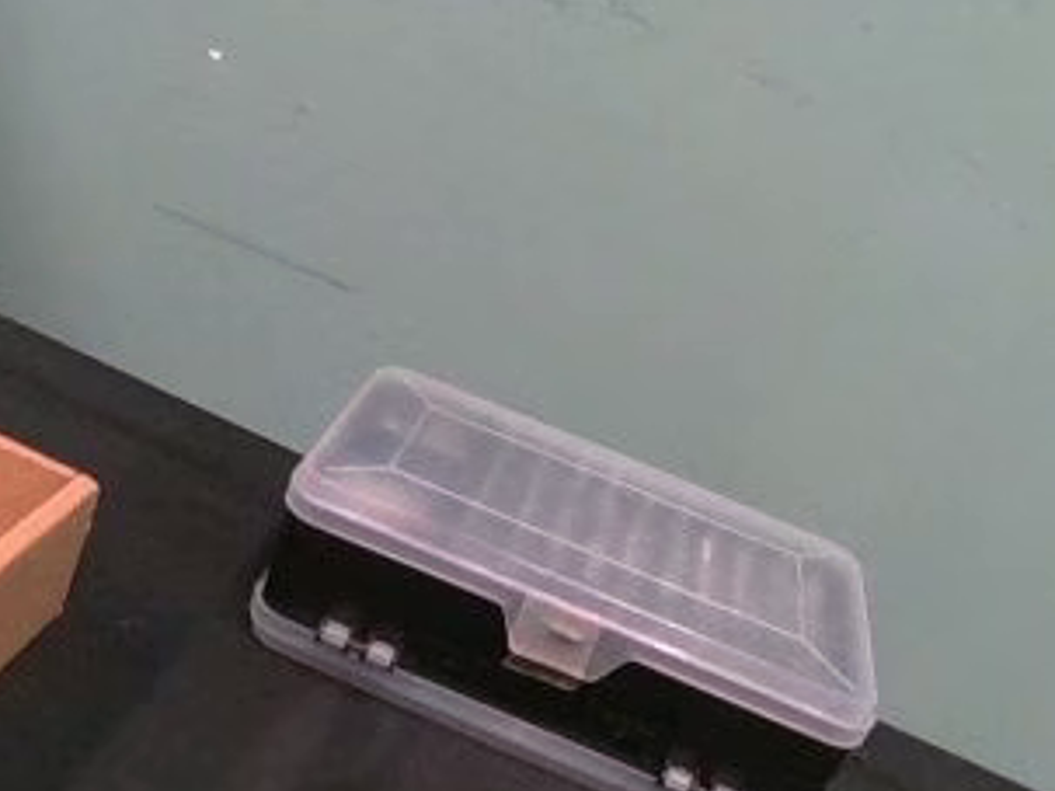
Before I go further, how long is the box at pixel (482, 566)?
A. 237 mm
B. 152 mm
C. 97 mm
B.
